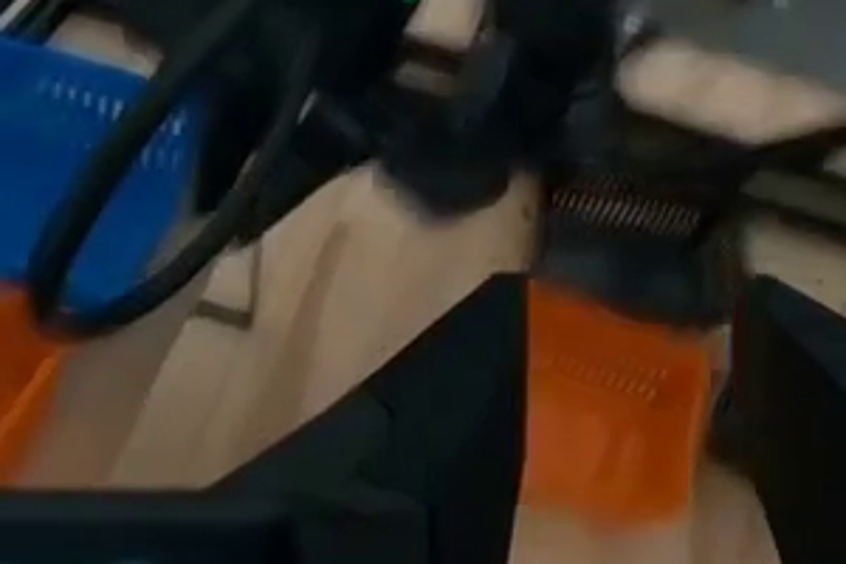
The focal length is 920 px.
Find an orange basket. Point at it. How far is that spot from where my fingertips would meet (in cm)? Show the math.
Where the fingertips would meet: at (643, 323), depth: about 11.0 cm
Orange basket: at (618, 370), depth: about 59.5 cm
Forward = object depth - fingertip depth = 59.5 - 11.0 = 48.5 cm
Right of the fingertips: about 2.9 cm
Down from the fingertips: about 11.5 cm
Distance = sqrt(forward^2 + right^2 + down^2) = sqrt(48.5^2 + 2.9^2 + 11.5^2) = 49.9 cm
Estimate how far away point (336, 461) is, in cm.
6.2
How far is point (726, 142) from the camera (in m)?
0.76
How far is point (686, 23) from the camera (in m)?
2.37
